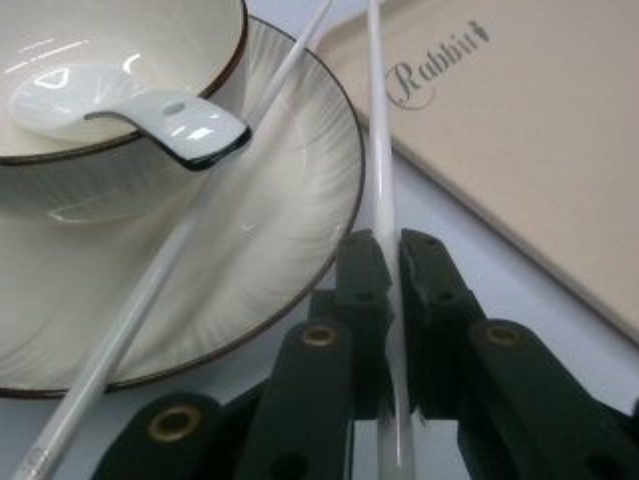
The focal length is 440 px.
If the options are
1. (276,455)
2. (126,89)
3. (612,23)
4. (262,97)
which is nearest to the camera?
(276,455)

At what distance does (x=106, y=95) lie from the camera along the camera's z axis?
0.562 ft

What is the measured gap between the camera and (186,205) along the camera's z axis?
0.596 ft

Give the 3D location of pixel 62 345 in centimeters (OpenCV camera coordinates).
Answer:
(-8.2, 3.4, 14.4)

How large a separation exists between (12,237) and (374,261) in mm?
146

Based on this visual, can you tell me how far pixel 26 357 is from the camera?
0.14 meters

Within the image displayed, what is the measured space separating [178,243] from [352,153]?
0.247ft

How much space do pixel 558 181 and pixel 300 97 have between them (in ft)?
0.45

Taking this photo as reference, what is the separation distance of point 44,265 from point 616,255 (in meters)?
0.25

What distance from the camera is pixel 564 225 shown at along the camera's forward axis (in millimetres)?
204

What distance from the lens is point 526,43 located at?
27.2cm

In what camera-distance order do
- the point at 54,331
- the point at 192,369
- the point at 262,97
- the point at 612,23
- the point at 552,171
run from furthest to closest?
the point at 612,23 → the point at 552,171 → the point at 262,97 → the point at 54,331 → the point at 192,369

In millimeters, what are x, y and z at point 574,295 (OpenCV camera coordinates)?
(115, 25, 187)

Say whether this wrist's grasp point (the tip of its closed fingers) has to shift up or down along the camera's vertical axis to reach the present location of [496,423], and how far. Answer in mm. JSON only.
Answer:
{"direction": "down", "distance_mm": 17}

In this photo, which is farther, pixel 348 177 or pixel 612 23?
pixel 612 23

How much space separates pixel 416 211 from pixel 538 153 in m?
0.08

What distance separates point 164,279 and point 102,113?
0.201ft

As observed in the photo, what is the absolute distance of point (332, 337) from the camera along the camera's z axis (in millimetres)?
70

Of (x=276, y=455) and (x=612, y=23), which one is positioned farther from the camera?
(x=612, y=23)

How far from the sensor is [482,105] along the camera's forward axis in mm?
239

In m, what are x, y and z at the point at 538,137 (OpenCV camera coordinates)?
(0.121, -0.057, 0.232)

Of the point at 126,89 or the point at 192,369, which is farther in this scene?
the point at 126,89

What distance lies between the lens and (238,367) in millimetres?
159

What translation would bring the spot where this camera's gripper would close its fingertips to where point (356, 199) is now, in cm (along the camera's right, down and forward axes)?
(-0.3, -2.3, 4.7)

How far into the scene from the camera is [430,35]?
0.26 meters

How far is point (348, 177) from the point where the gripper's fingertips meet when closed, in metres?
0.07

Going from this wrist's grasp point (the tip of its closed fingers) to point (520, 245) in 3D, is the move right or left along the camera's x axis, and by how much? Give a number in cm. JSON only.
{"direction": "right", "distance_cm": 7.4}
